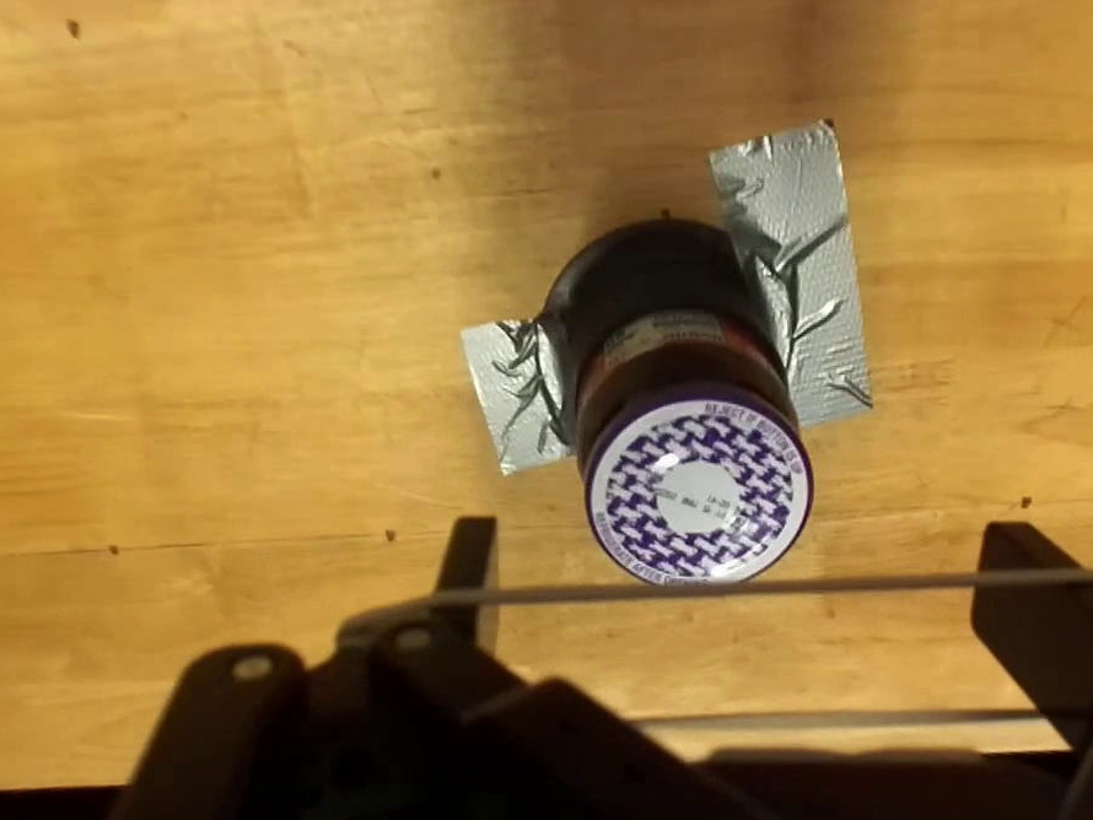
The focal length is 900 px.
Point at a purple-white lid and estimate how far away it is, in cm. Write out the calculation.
Pixel: (699, 468)
Opposite edges: (585, 486), (812, 481)
Size in the image = sqrt((812 - 585)**2 + (486 - 481)**2) = 227 px
Real size ~ 6.3 cm
Distance = focal length * real size / size in the image = 900 * 6.3 / 227 = 25.0 cm
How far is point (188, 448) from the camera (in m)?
0.406
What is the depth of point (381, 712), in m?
0.110
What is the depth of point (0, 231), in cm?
36.8
